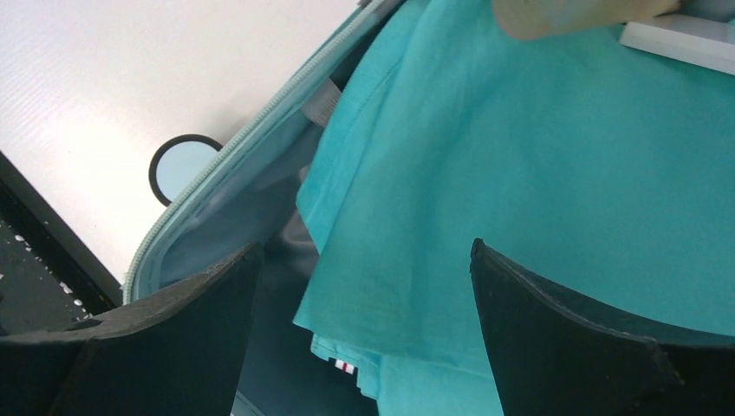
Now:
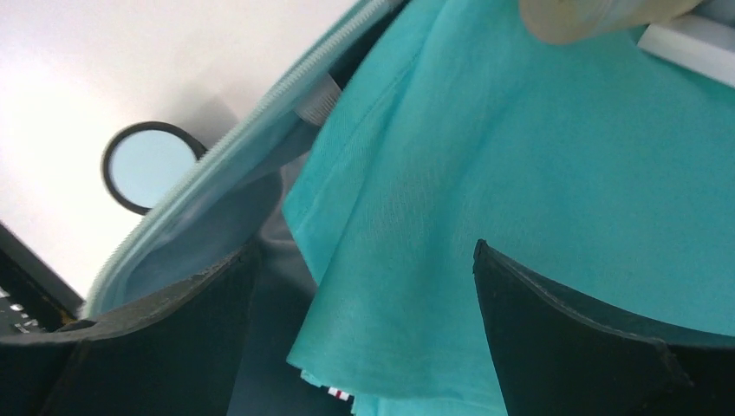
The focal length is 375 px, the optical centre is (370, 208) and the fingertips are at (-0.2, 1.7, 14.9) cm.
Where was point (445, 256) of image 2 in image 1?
[436, 232]
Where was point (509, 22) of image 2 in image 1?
[484, 23]
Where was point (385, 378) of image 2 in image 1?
[378, 334]
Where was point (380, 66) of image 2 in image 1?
[371, 67]
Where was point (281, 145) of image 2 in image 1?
[295, 144]
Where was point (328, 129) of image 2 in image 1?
[331, 126]
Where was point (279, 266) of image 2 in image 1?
[298, 265]
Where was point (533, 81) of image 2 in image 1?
[512, 75]
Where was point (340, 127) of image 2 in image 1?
[340, 124]
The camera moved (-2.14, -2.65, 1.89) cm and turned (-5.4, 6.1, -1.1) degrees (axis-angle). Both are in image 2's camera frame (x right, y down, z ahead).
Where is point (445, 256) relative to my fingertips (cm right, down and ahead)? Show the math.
Same point in image 1: (436, 232)
Lens distortion: small
Corrected for the turn = (436, 232) rotated by (5.4, -6.1, 1.1) degrees = (395, 197)
Shift in y = 197 − 256 = -59 px
Pixels from centre = 197 − 208 = -11 px
Depth = (focal length × move down − pixels from centre × move ahead) / shift = (375 × (-2.65) − (-11) × 1.89) / (-59) = (-993.75 − (-20.79)) / (-59) = -972.96 / (-59) = 16.5 cm
Right of the camera = (x − centre x) × depth / focal length = (445 − 370) × 16.5 / 375 = 3.3 cm
Down from the camera = (y − centre y) × depth / focal length = (256 − 208) × 16.5 / 375 = 2.1 cm
Offset = (right, down, depth) − fingertips = (3.3, 2.1, 16.5) − (-0.2, 1.7, 14.9) = (3.5, 0.4, 1.6) cm
Between the fingers? maybe
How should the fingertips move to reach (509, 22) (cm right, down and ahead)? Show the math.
Same point in image 1: (484, 23)
Lens distortion: small
Corrected for the turn = (484, 23) rotated by (5.4, -6.1, 1.1) degrees = (450, -15)
Shift in x = 450 − 509 = -59 px
Pixels from centre = 450 − 370 = 80 px
Depth = (focal length × move right − pixels from centre × move ahead) / shift = (375 × (-2.14) − 80 × 1.89) / (-59) = (-802.5 − 151.2) / (-59) = -953.7 / (-59) = 16.2 cm
Right of the camera = (x − centre x) × depth / focal length = (509 − 370) × 16.2 / 375 = 6.0 cm
Down from the camera = (y − centre y) × depth / focal length = (22 − 208) × 16.2 / 375 = -8.0 cm
Offset = (right, down, depth) − fingertips = (6.0, -8.0, 16.2) − (-0.2, 1.7, 14.9) = (6.2, -9.7, 1.3) cm
Between the fingers? no
